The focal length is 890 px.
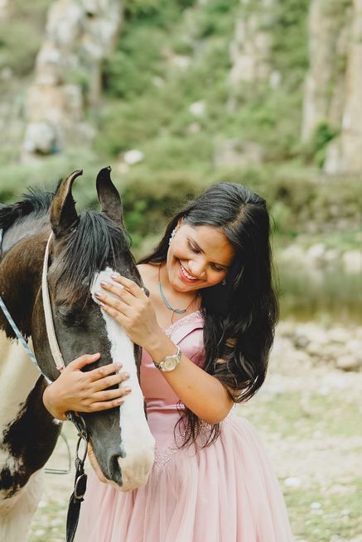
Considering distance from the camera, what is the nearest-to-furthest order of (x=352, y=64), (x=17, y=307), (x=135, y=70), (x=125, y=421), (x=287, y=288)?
(x=125, y=421) < (x=17, y=307) < (x=287, y=288) < (x=352, y=64) < (x=135, y=70)

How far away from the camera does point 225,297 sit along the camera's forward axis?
104 inches

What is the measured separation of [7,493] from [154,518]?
0.69 meters

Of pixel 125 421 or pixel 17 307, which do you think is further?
pixel 17 307

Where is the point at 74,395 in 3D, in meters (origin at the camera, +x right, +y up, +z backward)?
(-0.27, -0.31, -2.25)

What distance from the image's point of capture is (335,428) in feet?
27.2

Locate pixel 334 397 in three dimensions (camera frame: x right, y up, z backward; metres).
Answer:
(1.60, -1.31, -9.65)

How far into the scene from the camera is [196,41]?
41.0 metres

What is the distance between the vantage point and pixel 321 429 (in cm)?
829

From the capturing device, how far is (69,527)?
2777 mm

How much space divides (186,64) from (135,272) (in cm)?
3894

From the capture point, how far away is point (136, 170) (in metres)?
32.5

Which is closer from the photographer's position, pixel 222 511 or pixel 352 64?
pixel 222 511

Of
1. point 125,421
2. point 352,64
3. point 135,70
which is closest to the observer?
point 125,421

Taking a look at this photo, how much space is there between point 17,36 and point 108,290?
1438 inches

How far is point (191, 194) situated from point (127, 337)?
0.78m

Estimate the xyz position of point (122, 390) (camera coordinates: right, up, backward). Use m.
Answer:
(-0.15, -0.29, -2.22)

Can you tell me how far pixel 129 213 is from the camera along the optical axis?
29.2 meters

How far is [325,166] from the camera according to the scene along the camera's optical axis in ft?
104

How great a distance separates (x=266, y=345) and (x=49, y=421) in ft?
2.69

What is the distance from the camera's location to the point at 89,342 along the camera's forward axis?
2.31m

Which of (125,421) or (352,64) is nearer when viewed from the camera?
(125,421)

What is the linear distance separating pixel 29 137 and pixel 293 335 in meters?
22.6
